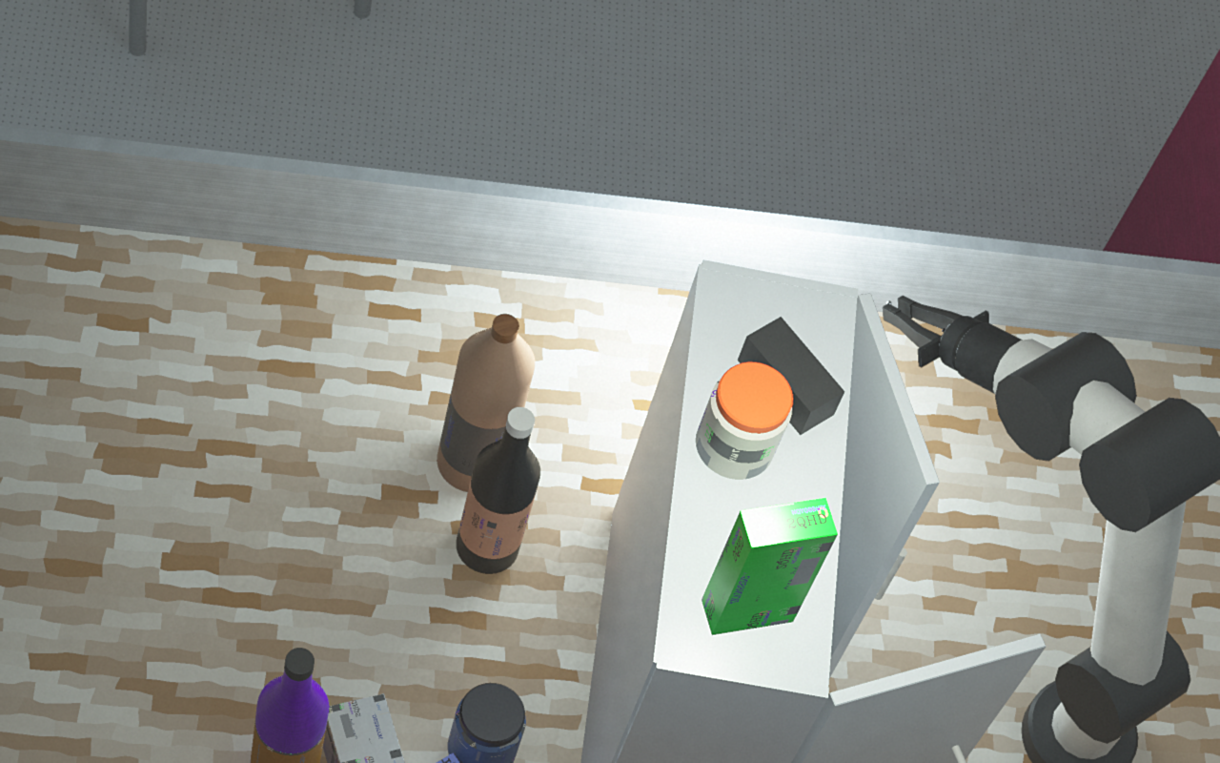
Operator: From the camera, how far is the block at (798, 372)?
A) 2.58 metres
B) 1.83 metres
C) 3.63 metres
Robot: A) 2.58 metres
Operator: Give the 3D distance separating the jar at (487, 725) and the spot at pixel (656, 357).
A) 1.12 metres
B) 0.61 metres
C) 0.33 metres
Robot: B) 0.61 metres
Operator: Is it the spot at pixel (546, 466) or the bottle at (291, 714) that's farther from the camera?
A) the spot at pixel (546, 466)
B) the bottle at (291, 714)
Robot: A) the spot at pixel (546, 466)
